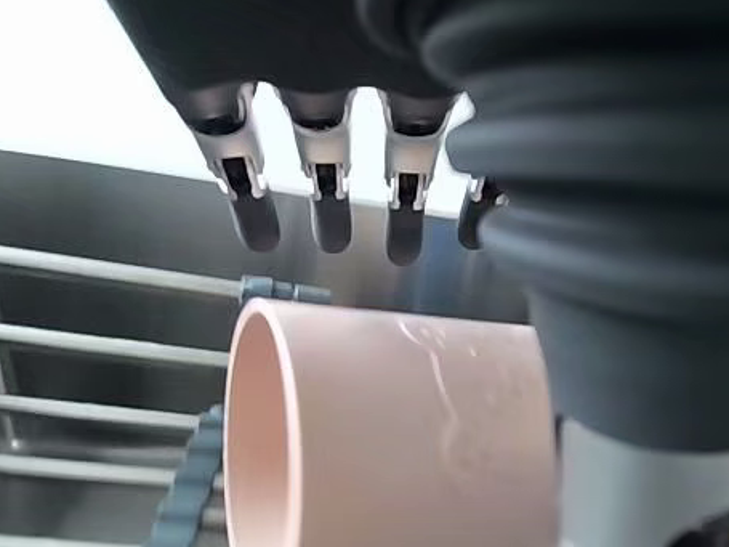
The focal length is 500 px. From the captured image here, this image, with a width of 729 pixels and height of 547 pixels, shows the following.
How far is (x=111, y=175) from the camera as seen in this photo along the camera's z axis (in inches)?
12.33

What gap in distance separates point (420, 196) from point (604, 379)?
116mm

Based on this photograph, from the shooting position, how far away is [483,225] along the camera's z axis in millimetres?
67

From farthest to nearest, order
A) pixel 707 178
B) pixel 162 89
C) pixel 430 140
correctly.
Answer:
pixel 430 140
pixel 162 89
pixel 707 178

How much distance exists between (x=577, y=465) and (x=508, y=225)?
0.035 meters

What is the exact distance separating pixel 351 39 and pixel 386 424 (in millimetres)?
76

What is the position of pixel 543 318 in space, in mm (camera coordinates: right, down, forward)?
(23, 6, 63)

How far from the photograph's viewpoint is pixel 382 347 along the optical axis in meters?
0.131

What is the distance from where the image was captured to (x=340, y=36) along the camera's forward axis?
83 millimetres

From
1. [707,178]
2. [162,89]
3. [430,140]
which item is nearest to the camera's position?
[707,178]

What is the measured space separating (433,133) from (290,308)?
6.3cm

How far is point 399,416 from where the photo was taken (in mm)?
115

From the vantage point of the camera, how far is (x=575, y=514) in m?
0.068

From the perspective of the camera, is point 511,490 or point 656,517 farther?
point 511,490

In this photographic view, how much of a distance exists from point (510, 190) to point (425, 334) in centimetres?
8.2

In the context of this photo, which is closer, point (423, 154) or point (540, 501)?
point (540, 501)

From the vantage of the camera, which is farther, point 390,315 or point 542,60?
point 390,315

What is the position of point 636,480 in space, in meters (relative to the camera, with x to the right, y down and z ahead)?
(0.035, 0.026, 0.059)

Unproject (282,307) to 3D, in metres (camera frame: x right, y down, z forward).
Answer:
(-0.024, 0.010, 0.147)

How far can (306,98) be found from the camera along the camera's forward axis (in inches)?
4.94

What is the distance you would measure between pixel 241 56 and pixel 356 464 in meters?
0.080

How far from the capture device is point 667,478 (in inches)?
2.25

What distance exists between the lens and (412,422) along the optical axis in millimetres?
115
